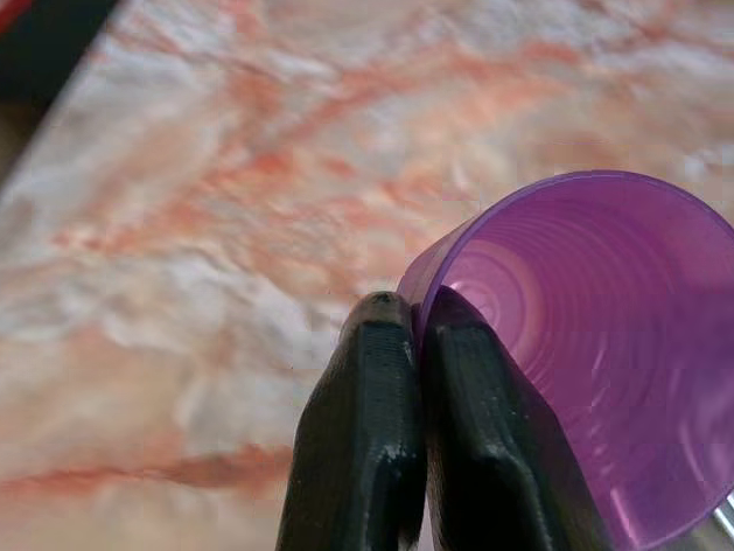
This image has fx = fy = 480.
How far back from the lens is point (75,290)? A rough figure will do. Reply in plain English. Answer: Around 12 in.
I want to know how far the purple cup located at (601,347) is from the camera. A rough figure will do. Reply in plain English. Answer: That's 5 in.
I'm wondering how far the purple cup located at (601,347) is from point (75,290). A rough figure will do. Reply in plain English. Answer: That's roughly 12 in.
